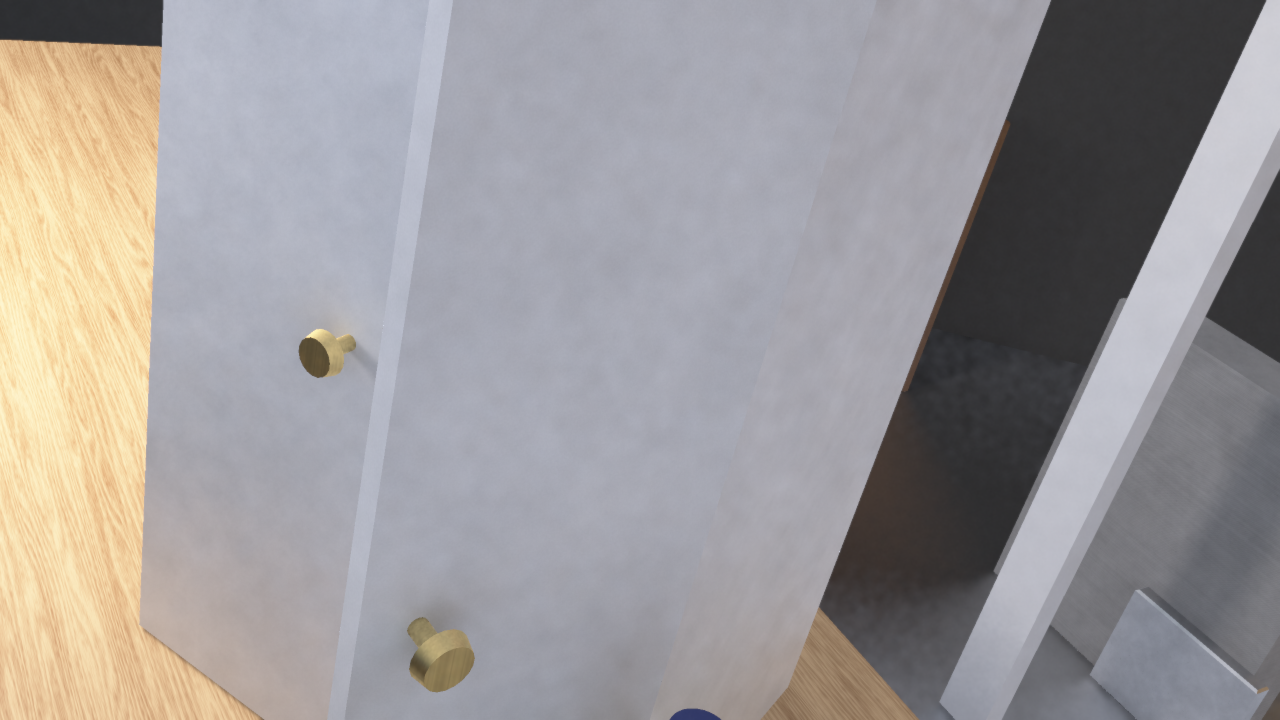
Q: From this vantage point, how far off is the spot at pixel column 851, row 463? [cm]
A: Approximately 87.9 cm.
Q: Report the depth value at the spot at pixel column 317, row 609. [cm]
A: Approximately 82.7 cm.
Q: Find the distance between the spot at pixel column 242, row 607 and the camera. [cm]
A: Approximately 87.2 cm.
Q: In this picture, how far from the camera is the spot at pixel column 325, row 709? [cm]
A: Approximately 85.8 cm.
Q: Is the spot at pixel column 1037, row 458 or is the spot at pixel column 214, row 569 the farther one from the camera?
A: The spot at pixel column 1037, row 458.
